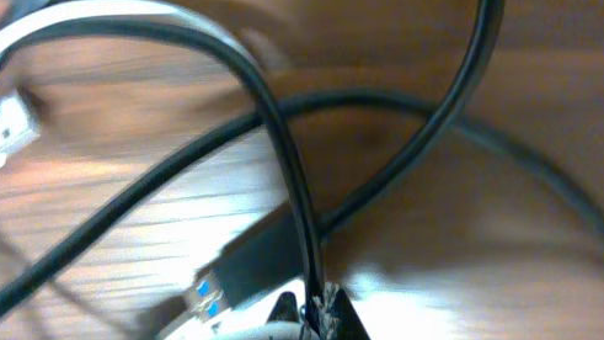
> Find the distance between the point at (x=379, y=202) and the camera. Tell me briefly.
9.9 centimetres from the camera.
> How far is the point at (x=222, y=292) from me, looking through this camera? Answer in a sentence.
The depth is 10.7 centimetres.
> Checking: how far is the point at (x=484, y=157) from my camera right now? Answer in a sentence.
I'd estimate 9.2 centimetres.
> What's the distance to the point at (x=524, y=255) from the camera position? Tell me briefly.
Maybe 9.6 centimetres.
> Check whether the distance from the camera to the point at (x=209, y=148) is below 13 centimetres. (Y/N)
Y
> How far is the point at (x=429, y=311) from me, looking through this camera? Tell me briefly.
Maybe 10.4 centimetres.
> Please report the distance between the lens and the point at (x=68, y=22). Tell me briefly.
Looks like 9.9 centimetres.
